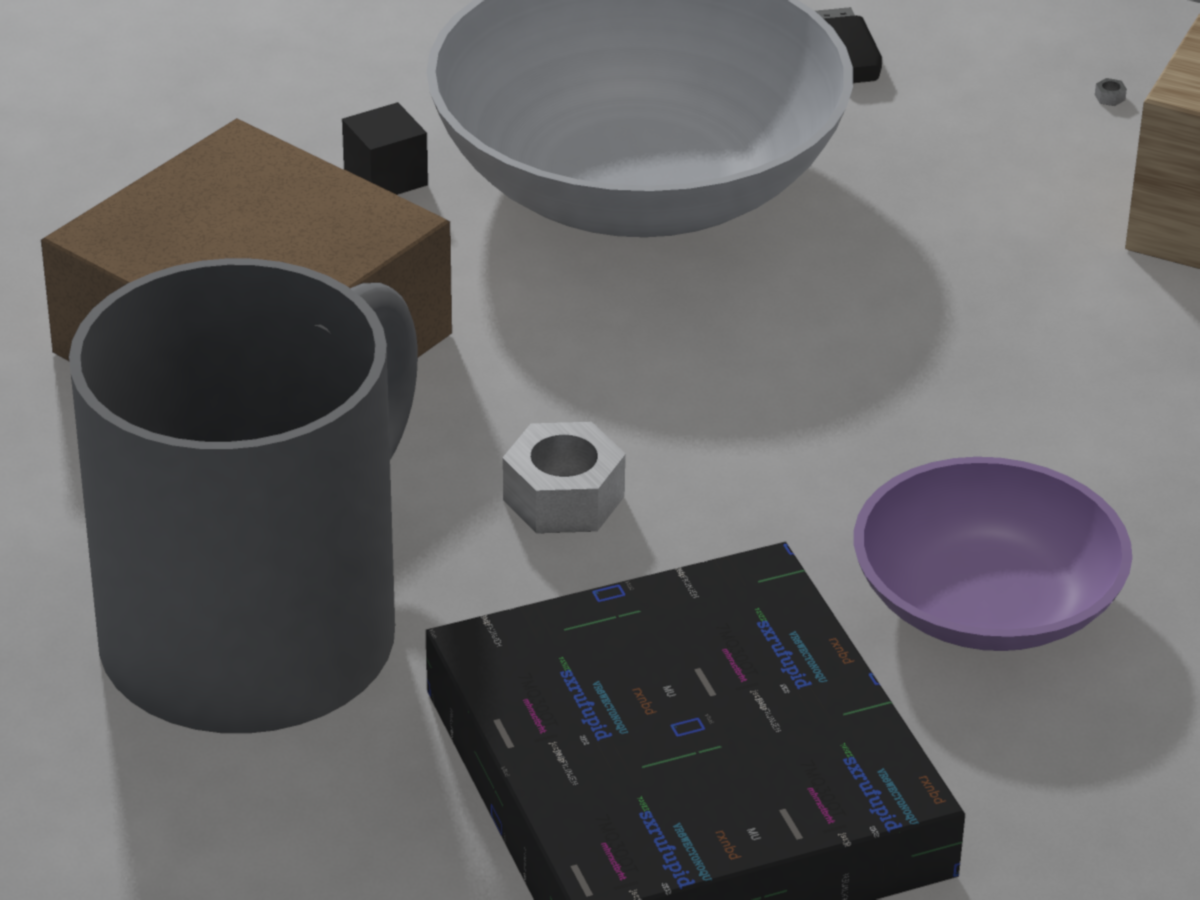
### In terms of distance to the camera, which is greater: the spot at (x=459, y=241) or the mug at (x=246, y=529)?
spot at (x=459, y=241)

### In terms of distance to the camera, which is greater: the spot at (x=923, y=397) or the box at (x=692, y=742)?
spot at (x=923, y=397)

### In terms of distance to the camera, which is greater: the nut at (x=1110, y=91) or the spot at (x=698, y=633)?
nut at (x=1110, y=91)

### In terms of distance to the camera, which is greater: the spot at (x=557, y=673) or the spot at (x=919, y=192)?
spot at (x=919, y=192)

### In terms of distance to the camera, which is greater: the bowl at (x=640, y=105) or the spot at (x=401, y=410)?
bowl at (x=640, y=105)

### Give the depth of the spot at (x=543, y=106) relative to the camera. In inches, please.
48.9

